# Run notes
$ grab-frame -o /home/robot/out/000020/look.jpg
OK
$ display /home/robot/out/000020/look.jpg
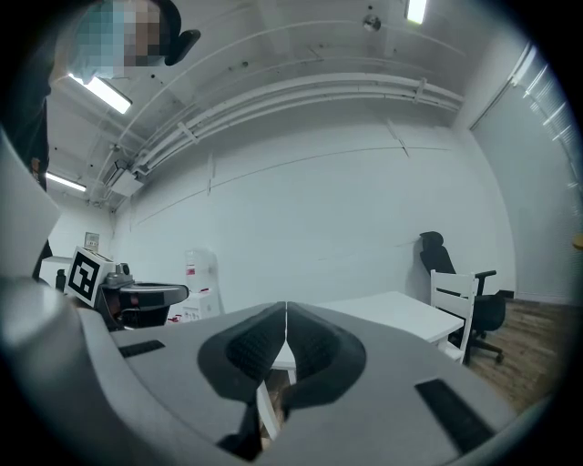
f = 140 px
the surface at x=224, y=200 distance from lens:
1.53 m
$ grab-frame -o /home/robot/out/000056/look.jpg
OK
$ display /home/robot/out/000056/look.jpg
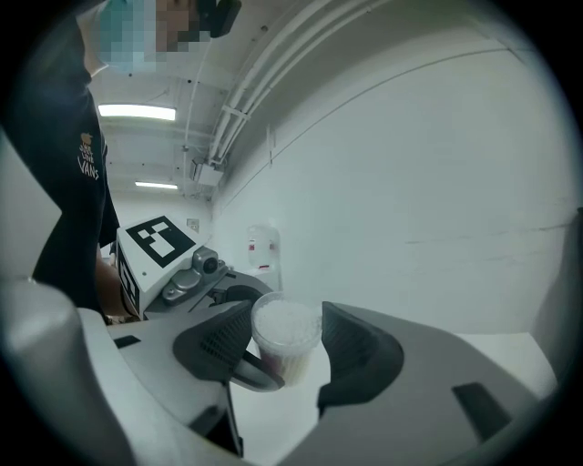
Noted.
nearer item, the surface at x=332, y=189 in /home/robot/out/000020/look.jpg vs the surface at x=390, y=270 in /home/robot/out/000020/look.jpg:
the surface at x=390, y=270 in /home/robot/out/000020/look.jpg
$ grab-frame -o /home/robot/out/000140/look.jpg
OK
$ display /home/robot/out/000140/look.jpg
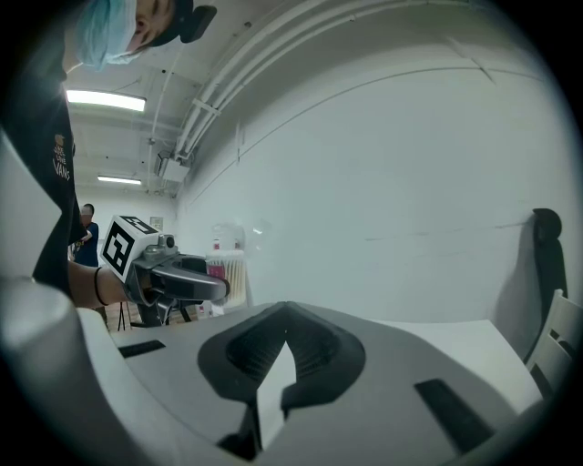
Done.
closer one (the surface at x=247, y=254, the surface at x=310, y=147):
the surface at x=310, y=147
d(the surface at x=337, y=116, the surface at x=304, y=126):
0.28 m
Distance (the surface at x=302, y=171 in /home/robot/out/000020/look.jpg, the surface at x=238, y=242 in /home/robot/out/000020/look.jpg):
1.01 m
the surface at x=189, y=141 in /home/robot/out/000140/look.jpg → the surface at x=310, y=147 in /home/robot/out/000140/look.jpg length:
2.04 m
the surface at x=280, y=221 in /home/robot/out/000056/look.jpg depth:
1.40 m
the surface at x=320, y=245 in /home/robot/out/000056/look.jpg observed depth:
0.99 m
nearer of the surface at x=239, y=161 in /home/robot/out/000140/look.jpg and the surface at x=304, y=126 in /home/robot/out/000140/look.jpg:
the surface at x=304, y=126 in /home/robot/out/000140/look.jpg
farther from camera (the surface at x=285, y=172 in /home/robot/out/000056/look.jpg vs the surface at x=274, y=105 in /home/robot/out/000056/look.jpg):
the surface at x=274, y=105 in /home/robot/out/000056/look.jpg
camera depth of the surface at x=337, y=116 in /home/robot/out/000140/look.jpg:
0.76 m
